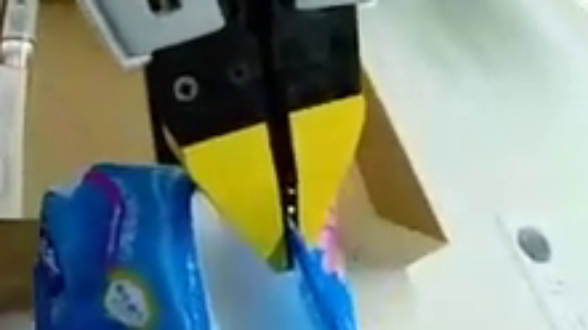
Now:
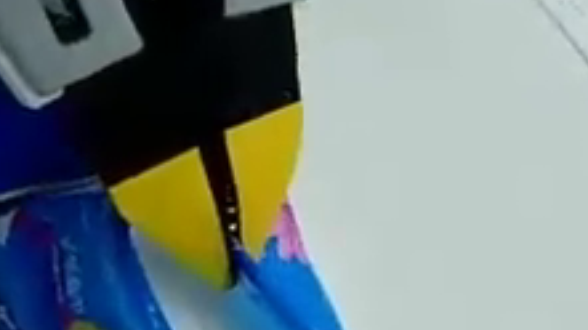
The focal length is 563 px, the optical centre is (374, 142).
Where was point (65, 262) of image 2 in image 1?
moved
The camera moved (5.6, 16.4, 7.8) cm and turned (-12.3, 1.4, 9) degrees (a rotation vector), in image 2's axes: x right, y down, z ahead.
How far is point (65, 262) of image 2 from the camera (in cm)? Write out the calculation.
Same point in image 1: it moved, so can't triangulate
Depth by eye ≈ 12.3 cm
